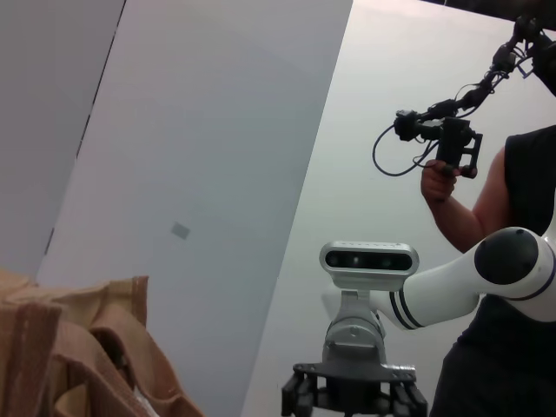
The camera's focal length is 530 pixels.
[request] How far away from the viewer does the person at (493, 356) sit? Answer in cm.
[reply] 113
[request] How far away from the viewer does the point at (423, 36) sit? Answer in cm.
[reply] 265
[request] How far away from the viewer does the point at (433, 349) sit? Answer in cm.
[reply] 244
[request] How far away from the viewer does the point at (508, 102) sit? Answer in cm.
[reply] 261
